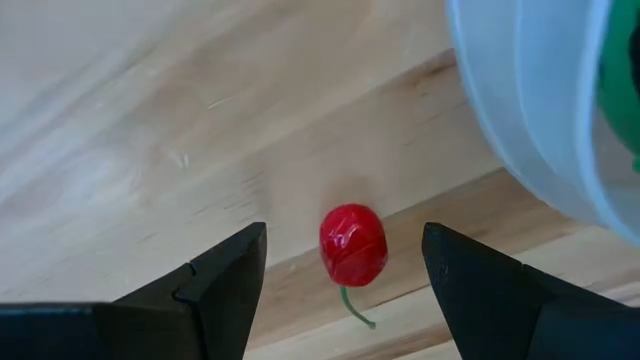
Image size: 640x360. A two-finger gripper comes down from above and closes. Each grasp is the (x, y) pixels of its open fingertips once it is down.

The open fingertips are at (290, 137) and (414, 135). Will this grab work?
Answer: No

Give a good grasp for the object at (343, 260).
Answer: [[286, 238], [414, 219]]

